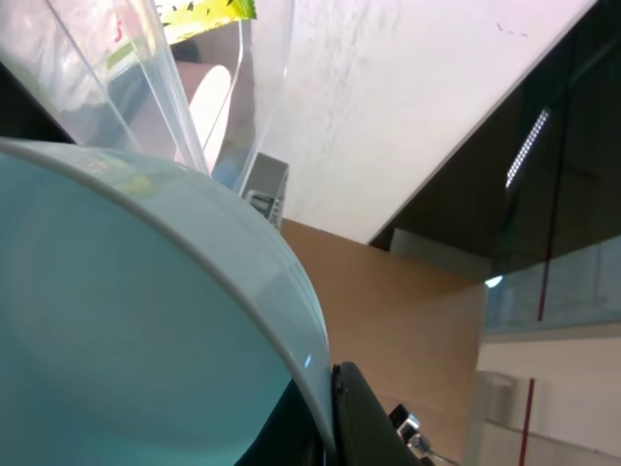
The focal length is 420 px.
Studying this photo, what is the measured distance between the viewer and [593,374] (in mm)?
1437

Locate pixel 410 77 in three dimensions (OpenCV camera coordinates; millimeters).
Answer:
(139, -216, 579)

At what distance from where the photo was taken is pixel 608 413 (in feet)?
4.47

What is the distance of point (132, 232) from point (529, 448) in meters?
2.01

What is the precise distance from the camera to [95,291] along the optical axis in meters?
0.13

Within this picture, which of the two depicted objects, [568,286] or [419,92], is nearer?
[419,92]

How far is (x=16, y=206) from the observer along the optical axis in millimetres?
110

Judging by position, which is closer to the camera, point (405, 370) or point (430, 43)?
point (430, 43)

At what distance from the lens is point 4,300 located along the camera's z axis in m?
0.12

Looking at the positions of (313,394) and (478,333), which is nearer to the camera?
(313,394)

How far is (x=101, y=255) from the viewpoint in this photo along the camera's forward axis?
0.12 meters

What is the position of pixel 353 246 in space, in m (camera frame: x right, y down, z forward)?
(0.134, 0.042, 1.293)

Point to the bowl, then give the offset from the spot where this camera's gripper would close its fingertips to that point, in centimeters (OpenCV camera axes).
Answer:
(60, 322), offset (-7.9, -0.6, 3.6)

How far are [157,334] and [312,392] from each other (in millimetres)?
84

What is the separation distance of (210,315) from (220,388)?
2.8 centimetres

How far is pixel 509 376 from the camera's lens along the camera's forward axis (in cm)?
183.4

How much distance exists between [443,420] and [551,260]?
90.2cm

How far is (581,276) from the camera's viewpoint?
1534 mm
